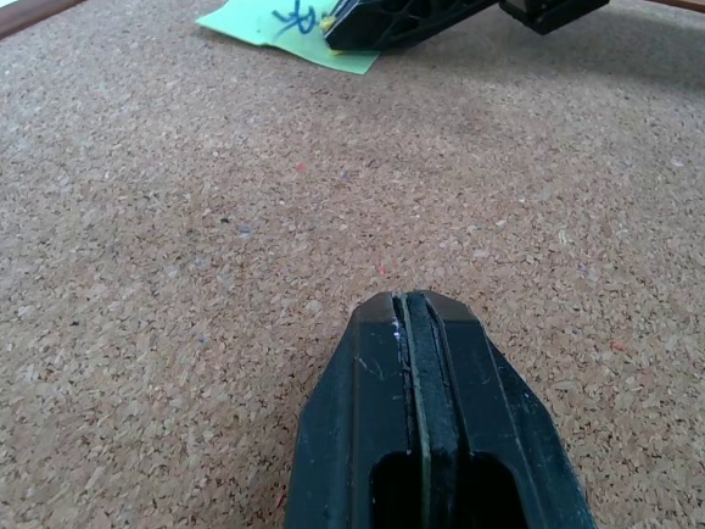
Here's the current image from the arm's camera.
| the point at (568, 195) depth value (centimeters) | 14 |
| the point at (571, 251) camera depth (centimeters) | 12 |
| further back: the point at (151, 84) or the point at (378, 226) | point at (151, 84) |
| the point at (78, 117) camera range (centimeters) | 15 |
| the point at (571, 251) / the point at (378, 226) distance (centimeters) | 5 |
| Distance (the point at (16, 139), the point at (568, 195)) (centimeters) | 17 |
